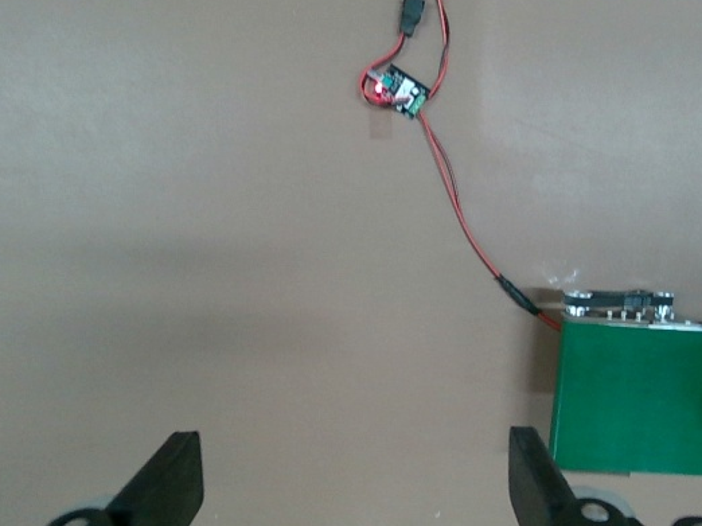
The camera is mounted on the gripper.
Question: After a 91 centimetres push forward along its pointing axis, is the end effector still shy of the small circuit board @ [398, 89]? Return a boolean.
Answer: false

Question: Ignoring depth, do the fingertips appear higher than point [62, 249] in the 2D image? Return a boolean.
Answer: False.

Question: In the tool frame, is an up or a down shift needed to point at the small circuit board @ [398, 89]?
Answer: Go up.

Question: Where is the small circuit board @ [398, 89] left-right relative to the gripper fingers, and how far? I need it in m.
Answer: Around 0.017 metres right.

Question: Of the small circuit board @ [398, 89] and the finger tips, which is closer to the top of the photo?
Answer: The small circuit board @ [398, 89] is nearer the top of the photo than the finger tips.

